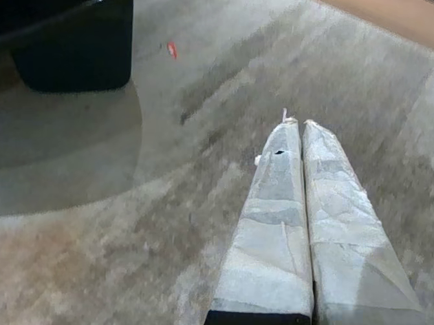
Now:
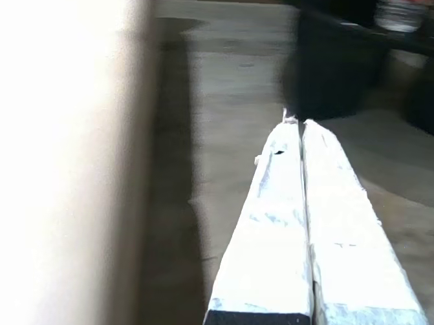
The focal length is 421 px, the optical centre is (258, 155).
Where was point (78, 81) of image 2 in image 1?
out of view
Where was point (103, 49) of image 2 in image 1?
out of view
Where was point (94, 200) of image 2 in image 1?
out of view
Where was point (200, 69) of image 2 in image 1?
hidden
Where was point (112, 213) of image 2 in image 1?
out of view
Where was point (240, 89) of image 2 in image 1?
hidden
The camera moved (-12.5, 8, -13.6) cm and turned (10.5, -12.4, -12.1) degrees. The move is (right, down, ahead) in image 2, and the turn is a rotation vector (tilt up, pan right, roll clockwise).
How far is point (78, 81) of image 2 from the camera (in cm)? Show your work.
Same point in image 1: out of view, so can't triangulate
Depth by eye ≈ 56.0 cm
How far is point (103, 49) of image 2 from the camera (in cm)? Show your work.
Same point in image 1: out of view, so can't triangulate
Depth by eye ≈ 63.9 cm
